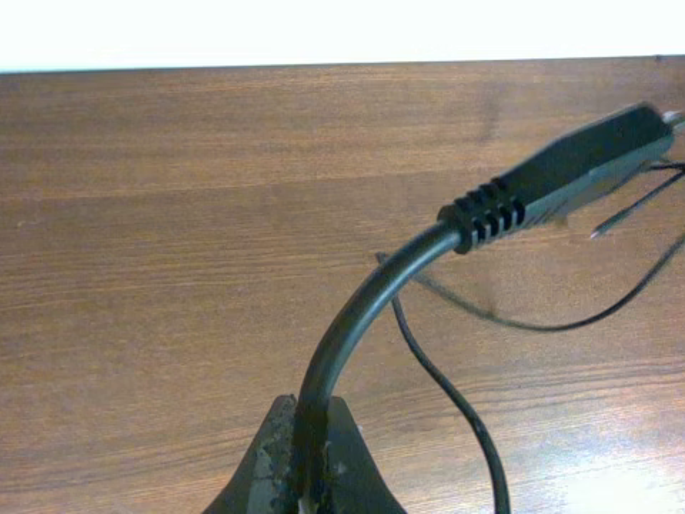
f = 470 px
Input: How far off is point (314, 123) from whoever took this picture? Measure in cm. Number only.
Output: 52.9
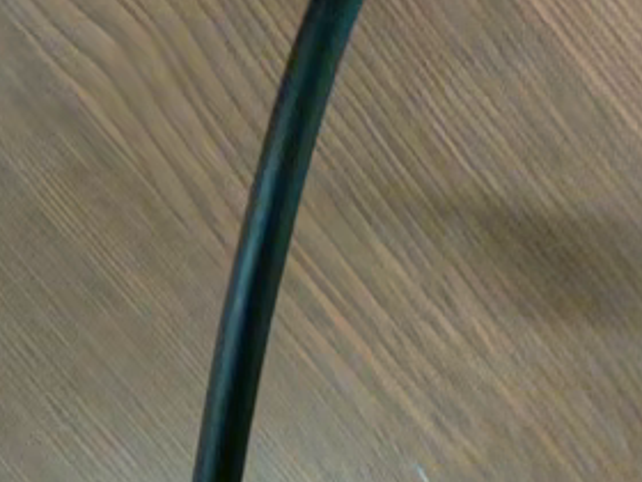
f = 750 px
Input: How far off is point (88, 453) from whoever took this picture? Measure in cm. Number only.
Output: 20.1
